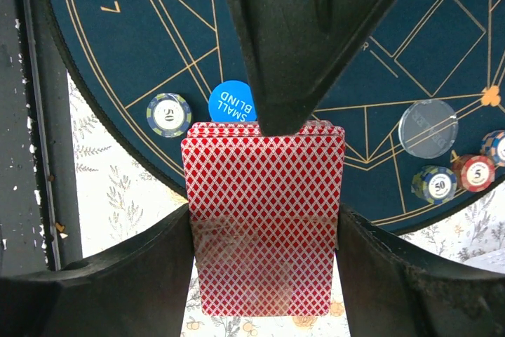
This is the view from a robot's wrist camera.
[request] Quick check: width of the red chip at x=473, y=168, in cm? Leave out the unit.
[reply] 4.3
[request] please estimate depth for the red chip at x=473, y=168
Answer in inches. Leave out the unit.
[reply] 12.9
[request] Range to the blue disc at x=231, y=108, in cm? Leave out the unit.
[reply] 29.9
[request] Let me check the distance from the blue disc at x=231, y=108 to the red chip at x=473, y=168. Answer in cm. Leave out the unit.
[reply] 26.7
